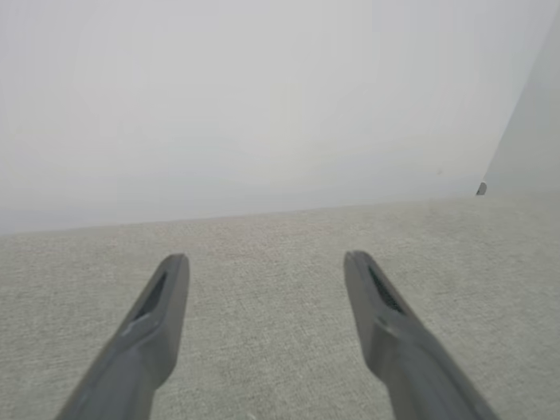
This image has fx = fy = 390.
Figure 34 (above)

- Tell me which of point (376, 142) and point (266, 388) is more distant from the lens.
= point (376, 142)
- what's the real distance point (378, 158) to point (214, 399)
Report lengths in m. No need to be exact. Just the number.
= 0.49
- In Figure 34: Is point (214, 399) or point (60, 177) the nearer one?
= point (214, 399)
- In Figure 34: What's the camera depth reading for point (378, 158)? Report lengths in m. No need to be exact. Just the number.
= 0.60
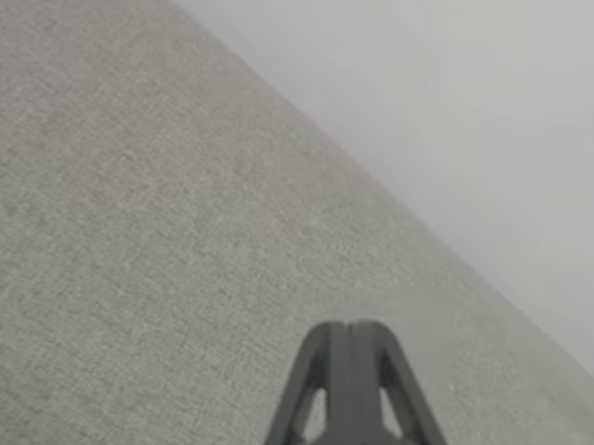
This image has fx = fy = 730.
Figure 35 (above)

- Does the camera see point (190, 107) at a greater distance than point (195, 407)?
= Yes.
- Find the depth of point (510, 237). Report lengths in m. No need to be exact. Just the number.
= 0.70
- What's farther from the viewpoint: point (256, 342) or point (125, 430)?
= point (256, 342)
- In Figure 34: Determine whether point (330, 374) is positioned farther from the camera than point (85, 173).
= No.
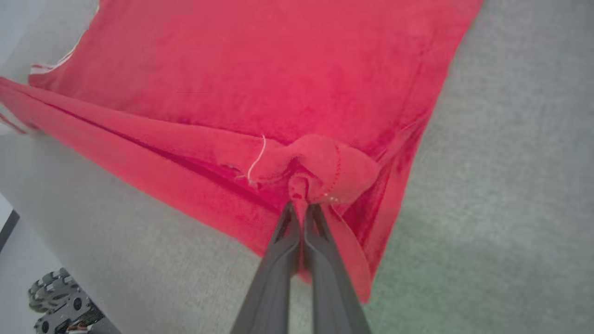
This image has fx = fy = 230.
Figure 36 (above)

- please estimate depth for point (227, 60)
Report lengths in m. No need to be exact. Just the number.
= 0.20
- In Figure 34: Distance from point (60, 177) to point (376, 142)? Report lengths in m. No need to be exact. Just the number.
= 0.43
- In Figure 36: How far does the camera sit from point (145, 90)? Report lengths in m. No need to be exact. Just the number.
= 0.22
